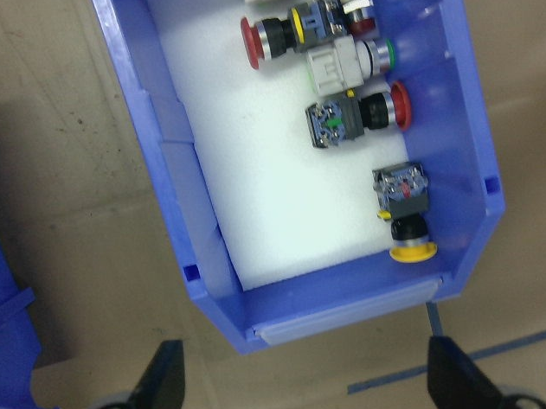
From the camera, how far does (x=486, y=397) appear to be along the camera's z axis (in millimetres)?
108

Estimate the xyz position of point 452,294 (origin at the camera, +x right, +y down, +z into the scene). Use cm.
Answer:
(14.0, 7.0, 31.0)

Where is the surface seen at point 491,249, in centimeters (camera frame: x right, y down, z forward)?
(20.8, 4.3, 37.7)

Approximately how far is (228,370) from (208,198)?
0.570 ft

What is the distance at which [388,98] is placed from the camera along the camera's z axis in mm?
314

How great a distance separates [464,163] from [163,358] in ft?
0.722

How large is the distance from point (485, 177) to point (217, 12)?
9.64 inches

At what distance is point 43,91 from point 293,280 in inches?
10.91

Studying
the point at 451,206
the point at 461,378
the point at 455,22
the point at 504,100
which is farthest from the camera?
the point at 504,100

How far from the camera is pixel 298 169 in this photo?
357mm

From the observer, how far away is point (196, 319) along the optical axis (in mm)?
384

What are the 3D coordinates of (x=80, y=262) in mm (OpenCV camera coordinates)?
(-179, 54, 373)

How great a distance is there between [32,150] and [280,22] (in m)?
0.244

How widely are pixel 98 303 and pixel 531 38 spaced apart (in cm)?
46.0

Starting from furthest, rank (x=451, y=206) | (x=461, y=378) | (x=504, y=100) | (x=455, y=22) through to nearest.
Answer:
(x=504, y=100) → (x=451, y=206) → (x=455, y=22) → (x=461, y=378)

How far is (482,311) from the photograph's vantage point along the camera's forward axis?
0.387 meters

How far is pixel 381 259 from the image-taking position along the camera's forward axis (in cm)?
35.6

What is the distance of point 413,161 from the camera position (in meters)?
0.344

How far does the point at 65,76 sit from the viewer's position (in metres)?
0.347

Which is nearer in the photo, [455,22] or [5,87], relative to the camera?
[455,22]

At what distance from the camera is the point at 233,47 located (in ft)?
1.111

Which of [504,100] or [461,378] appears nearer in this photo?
[461,378]
